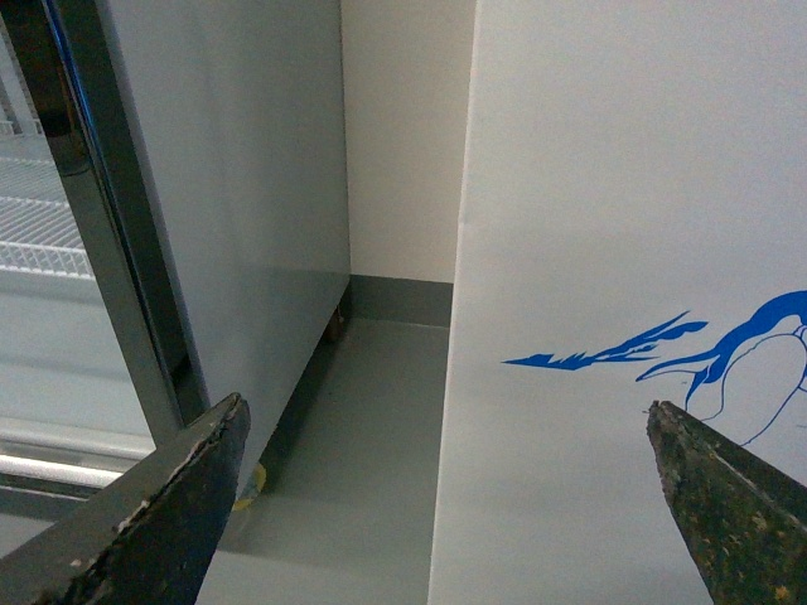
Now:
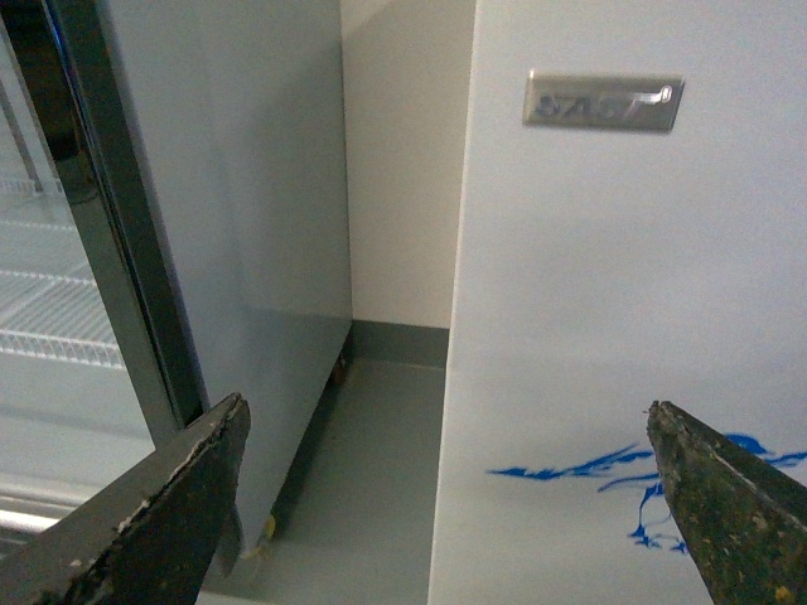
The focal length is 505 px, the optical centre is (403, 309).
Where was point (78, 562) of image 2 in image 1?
on the gripper
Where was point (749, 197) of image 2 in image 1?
[748, 200]
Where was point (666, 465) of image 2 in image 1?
on the gripper
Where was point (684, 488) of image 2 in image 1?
on the gripper
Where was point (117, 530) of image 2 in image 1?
on the gripper
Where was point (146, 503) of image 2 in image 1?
on the gripper
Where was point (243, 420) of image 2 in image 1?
on the gripper
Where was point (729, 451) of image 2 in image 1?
on the gripper
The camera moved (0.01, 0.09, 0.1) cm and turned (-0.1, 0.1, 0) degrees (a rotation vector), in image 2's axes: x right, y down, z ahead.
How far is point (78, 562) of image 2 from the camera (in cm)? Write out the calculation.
Match in image 1: it moves with the camera, so can't triangulate
Estimated depth ≈ 5.9 cm
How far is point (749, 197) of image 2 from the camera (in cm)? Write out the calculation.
Match in image 1: (748, 200)
Lens distortion: small
Corrected for the turn = (748, 200) rotated by (0.1, -0.1, 0) degrees = (747, 199)
Parallax in x = 747 - 749 = -2 px, too small to triangulate
Estimated depth ≈ 21.6 cm
